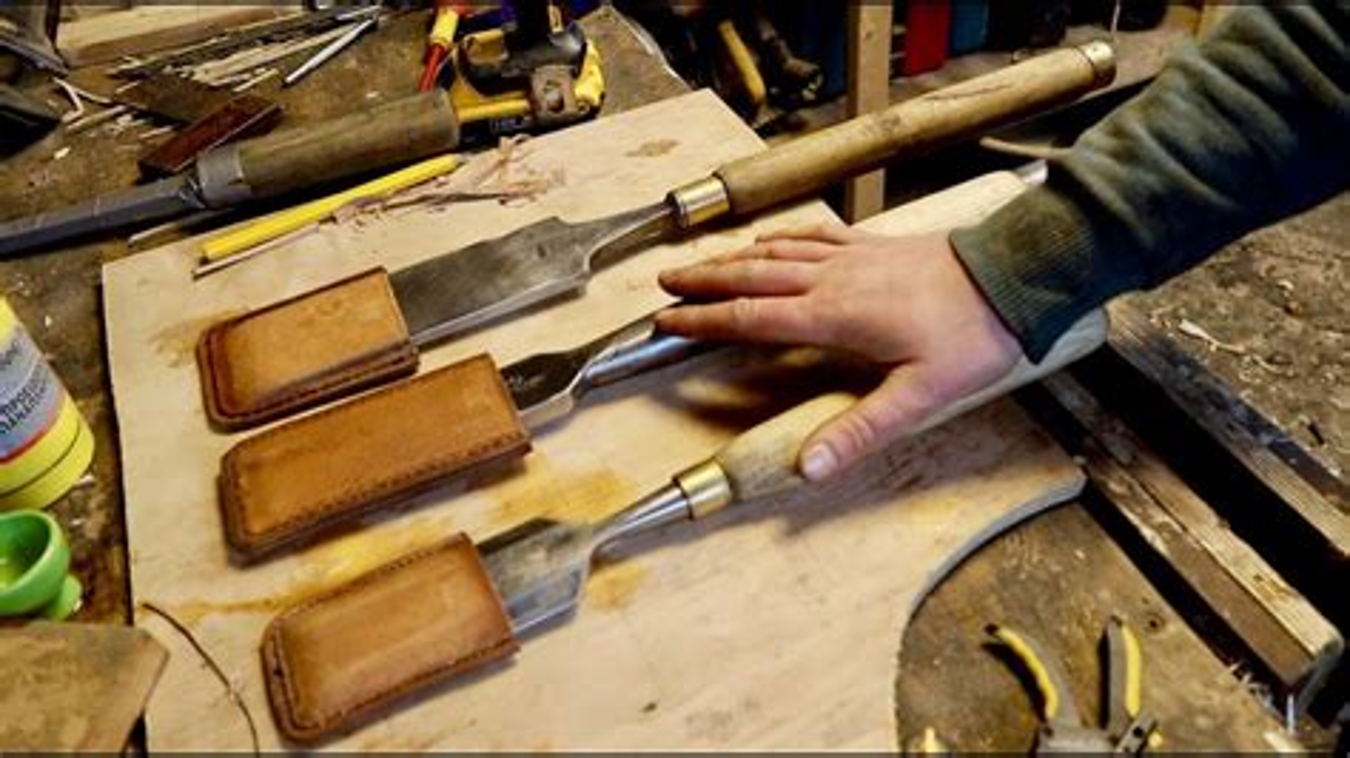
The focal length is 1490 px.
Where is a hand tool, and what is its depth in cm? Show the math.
Location: (628, 232)
Endpoints: (209, 386), (1106, 52)
Apparent size = sqrt((1106 - 209)^2 + (386 - 52)^2) = 957 px
True size: about 57.5 cm
Distance from the camera = focal length * true size / apparent size = 1490 * 57.5 / 957 = 89.5 cm
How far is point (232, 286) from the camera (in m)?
0.93
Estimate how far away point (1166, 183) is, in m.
0.73
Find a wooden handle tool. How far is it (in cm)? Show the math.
Location: (704, 488)
Endpoints: (494, 585), (1103, 317)
Apparent size = sqrt((1103 - 494)^2 + (585 - 317)^2) = 665 px
True size: about 33.0 cm
Distance from the camera = focal length * true size / apparent size = 1490 * 33.0 / 665 = 73.9 cm
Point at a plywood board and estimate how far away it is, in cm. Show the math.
Location: (670, 591)
Endpoints: (123, 454), (1063, 497)
Apparent size = sqrt((1063 - 123)^2 + (497 - 454)^2) = 941 px
True size: about 47.8 cm
Distance from the camera = focal length * true size / apparent size = 1490 * 47.8 / 941 = 75.7 cm
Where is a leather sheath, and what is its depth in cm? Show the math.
Location: (365, 454)
Endpoints: (223, 511), (511, 400)
Apparent size = sqrt((511 - 223)^2 + (511 - 400)^2) = 309 px
True size: about 16.0 cm
Distance from the camera = focal length * true size / apparent size = 1490 * 16.0 / 309 = 77.2 cm
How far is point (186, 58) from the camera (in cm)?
119.9
